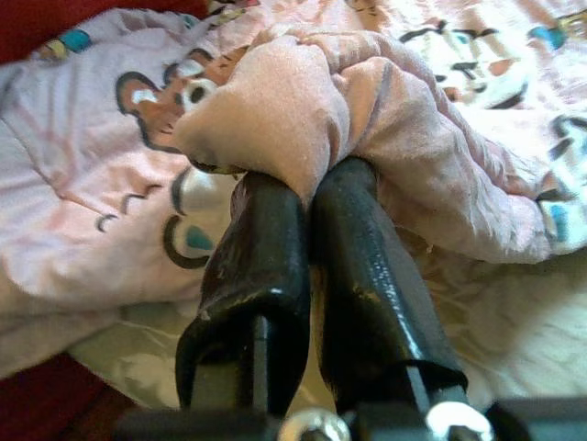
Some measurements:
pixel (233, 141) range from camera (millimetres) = 78
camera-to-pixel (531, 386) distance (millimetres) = 295
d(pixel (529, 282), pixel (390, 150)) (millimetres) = 326
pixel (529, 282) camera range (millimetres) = 340
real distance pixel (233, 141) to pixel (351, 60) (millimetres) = 39
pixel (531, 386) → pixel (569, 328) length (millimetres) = 65
